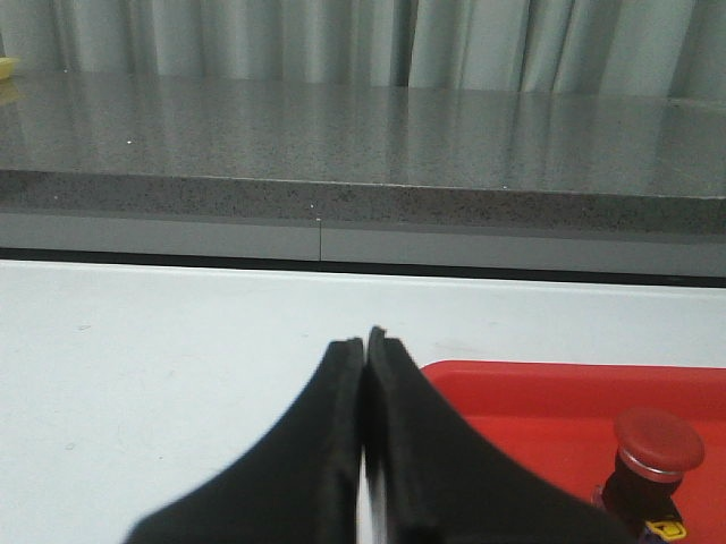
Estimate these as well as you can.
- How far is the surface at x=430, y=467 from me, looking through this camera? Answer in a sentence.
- The distance from the camera to the surface at x=430, y=467 is 7.0 cm.
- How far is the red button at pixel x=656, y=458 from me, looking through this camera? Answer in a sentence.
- The distance from the camera to the red button at pixel x=656, y=458 is 25.0 cm.
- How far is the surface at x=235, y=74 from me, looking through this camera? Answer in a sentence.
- The distance from the camera to the surface at x=235, y=74 is 106.8 cm.
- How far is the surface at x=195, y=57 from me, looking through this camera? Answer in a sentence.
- The distance from the camera to the surface at x=195, y=57 is 108.3 cm.
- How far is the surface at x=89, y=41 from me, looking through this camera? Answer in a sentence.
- The distance from the camera to the surface at x=89, y=41 is 105.2 cm.
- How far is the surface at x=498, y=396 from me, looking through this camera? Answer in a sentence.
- The distance from the camera to the surface at x=498, y=396 is 37.9 cm.
